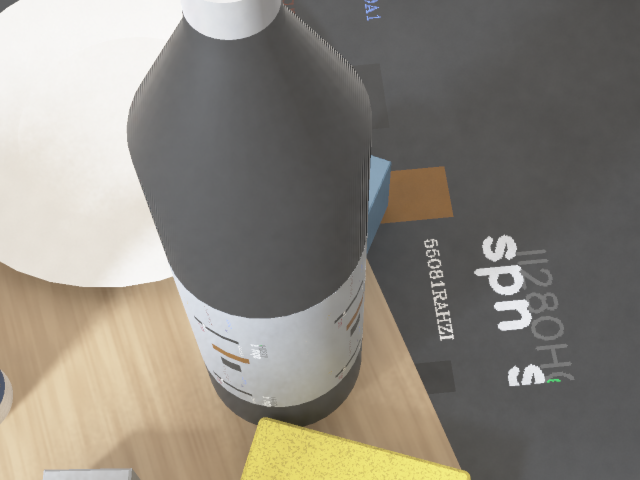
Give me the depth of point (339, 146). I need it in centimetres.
32.6 centimetres
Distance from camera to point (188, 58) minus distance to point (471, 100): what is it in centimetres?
-33.4 centimetres
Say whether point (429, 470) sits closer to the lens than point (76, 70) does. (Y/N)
Y
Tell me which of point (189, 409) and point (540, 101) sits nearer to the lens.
point (189, 409)
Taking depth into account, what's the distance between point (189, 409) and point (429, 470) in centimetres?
13.9 centimetres
